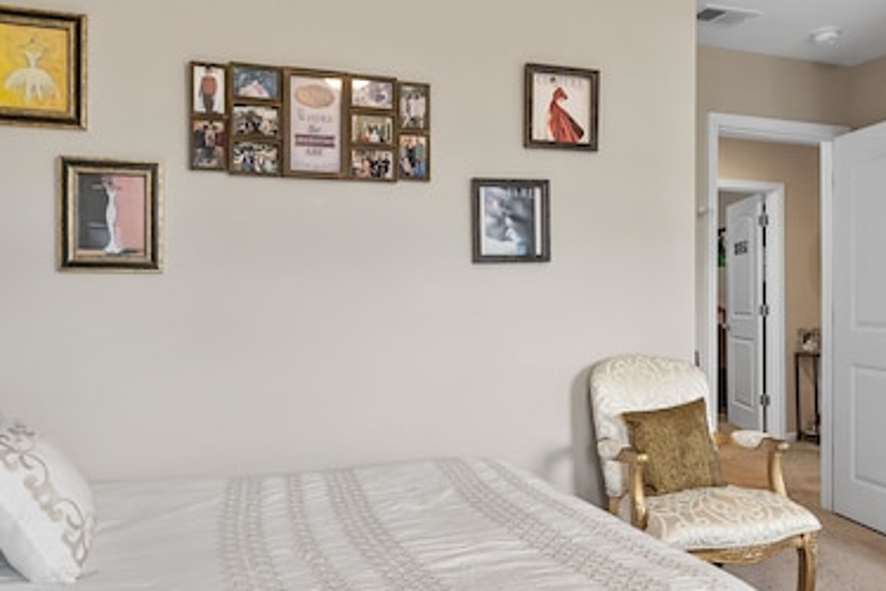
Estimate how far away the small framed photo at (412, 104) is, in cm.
304.7
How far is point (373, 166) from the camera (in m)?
2.988
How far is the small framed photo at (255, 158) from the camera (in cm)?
281.6
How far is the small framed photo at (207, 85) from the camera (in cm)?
275.6
